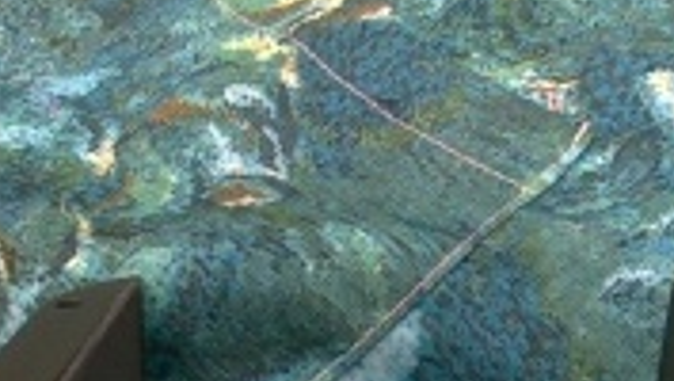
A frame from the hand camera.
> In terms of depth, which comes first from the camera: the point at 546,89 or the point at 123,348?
point at 123,348
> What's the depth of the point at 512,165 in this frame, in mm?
113
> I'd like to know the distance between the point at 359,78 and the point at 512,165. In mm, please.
28
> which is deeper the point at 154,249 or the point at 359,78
point at 359,78
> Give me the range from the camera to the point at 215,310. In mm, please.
96
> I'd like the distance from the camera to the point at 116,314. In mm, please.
83
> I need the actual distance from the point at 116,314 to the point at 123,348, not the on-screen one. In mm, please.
4
